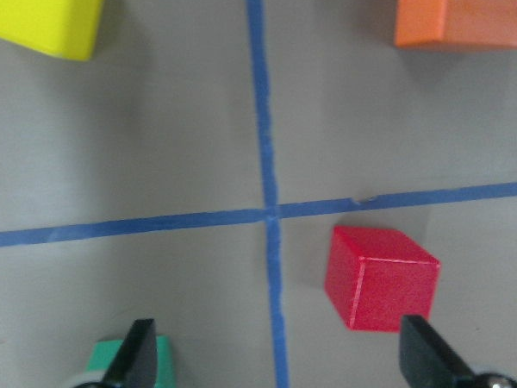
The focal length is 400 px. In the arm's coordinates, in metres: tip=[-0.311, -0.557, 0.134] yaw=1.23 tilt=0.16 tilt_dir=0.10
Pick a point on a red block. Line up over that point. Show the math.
Red block: pixel (382, 276)
Where the gripper would land: (248, 215)
Error right in the image ≈ 0.080 m
Error up in the image ≈ -0.023 m
Image right, in the arm's axes = (cos(yaw), sin(yaw)) = (cos(1.23), sin(1.23)) = (0.334, 0.942)
Image up, in the arm's axes = (-sin(yaw), cos(yaw)) = (-0.942, 0.334)
Move = error right × image right + error up × image up = 0.080 × (0.334, 0.942) + (-0.023) × (-0.942, 0.334) = (0.048, 0.068) m
New position = tip + move = (-0.311, -0.557) + (0.048, 0.068) = (-0.263, -0.489) m
Distance to move = √(0.048² + 0.068²) = 0.083 m
Lined up to begin with (within 0.02 m)? 0.083 ≥ 0.02, so no
